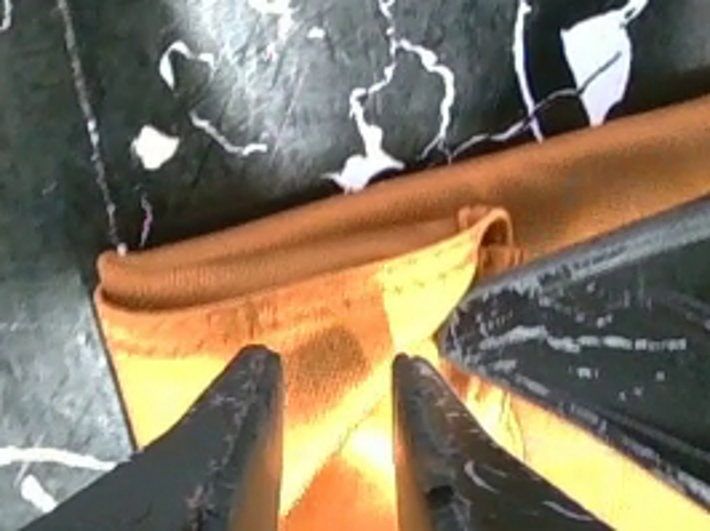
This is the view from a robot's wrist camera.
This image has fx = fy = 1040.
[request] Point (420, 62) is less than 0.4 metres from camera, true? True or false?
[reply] true
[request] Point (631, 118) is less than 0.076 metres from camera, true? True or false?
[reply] false
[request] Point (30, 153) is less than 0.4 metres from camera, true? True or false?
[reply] true
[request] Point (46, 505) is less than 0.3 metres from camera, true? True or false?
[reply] true
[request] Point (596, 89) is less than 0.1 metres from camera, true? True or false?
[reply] false
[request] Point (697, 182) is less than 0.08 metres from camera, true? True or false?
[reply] false
